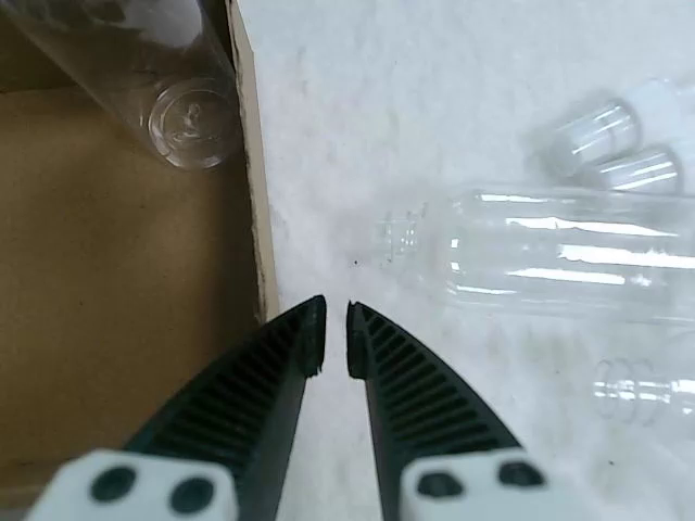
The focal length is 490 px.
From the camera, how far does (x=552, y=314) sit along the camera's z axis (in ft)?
0.586

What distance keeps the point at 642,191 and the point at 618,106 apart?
0.035 m

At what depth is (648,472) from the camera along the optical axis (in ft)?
0.538

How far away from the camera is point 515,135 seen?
19.7 centimetres

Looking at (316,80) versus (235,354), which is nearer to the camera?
(235,354)

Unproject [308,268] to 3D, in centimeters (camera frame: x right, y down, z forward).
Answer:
(-1.9, 0.3, 18.6)

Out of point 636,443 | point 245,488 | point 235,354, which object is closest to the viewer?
point 245,488

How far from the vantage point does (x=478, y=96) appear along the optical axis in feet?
0.664

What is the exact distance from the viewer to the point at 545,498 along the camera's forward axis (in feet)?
0.232

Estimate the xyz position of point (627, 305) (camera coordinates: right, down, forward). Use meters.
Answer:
(0.097, 0.016, 0.178)

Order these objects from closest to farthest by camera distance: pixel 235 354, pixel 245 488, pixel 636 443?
pixel 245 488
pixel 235 354
pixel 636 443

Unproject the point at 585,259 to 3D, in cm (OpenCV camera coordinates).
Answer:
(8.5, 0.0, 18.3)

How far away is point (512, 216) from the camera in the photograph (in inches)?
7.41

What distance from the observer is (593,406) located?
170 millimetres

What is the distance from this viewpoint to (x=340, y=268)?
18.6cm

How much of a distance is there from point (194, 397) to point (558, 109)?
0.583ft

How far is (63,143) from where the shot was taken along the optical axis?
20.3 cm

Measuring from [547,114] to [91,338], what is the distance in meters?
0.197

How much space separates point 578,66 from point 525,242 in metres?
0.081

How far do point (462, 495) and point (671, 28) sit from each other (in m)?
0.224

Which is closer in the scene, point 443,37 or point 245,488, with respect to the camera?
point 245,488

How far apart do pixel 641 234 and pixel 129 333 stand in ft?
0.638

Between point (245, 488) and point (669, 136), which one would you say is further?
point (669, 136)
